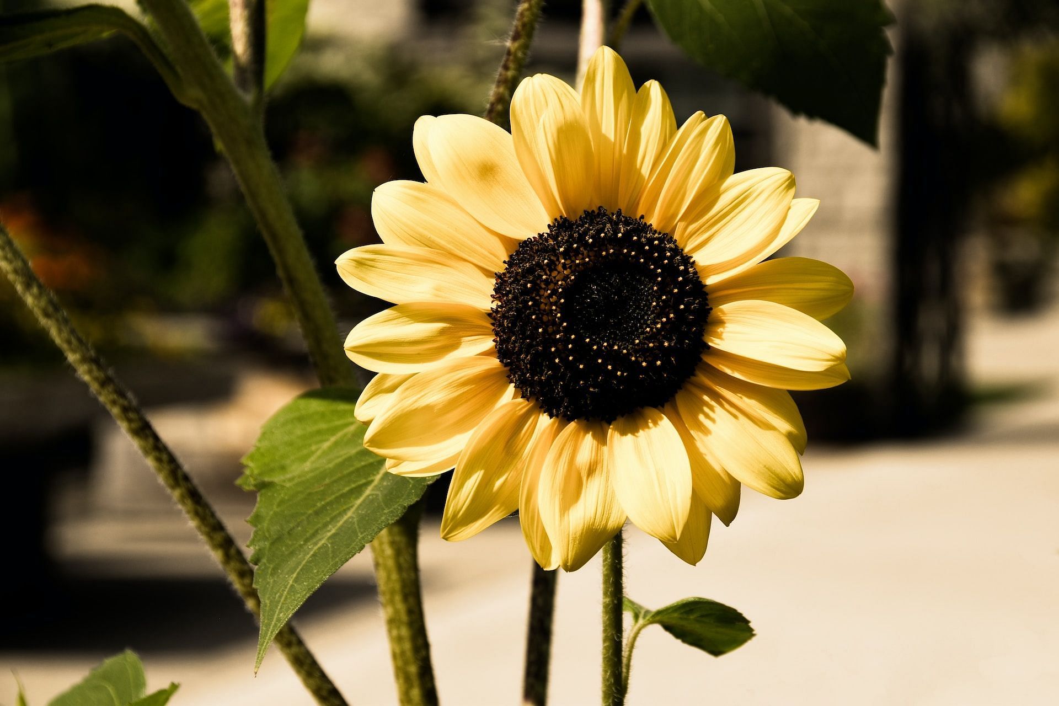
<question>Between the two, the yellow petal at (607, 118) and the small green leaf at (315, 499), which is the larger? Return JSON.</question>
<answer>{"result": "small green leaf"}</answer>
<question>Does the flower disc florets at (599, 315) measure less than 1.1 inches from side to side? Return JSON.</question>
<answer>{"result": false}</answer>
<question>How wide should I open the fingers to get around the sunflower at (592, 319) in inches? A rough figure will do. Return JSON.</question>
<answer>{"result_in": 5}</answer>
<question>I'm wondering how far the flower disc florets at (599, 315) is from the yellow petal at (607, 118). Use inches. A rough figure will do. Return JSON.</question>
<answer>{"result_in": 2}</answer>
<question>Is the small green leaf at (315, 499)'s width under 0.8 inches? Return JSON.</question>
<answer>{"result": false}</answer>
